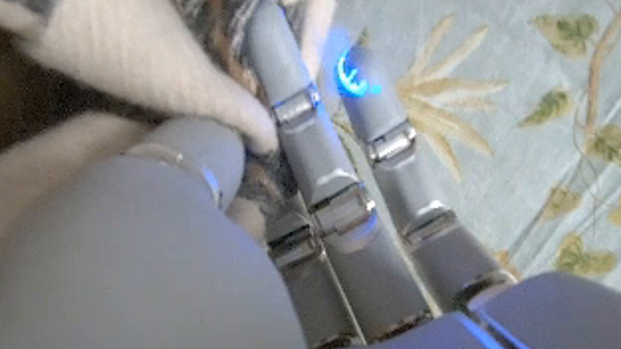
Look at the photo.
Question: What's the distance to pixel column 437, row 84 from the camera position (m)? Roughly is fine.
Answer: 0.38 m

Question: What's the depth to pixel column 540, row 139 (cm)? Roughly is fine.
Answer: 37 cm

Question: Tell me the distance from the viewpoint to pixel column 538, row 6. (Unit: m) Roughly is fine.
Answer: 0.35 m

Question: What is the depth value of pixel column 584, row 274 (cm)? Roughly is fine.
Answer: 39 cm

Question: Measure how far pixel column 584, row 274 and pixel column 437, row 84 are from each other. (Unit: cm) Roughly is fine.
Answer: 20 cm

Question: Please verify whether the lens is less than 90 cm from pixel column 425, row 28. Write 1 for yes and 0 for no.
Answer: 1

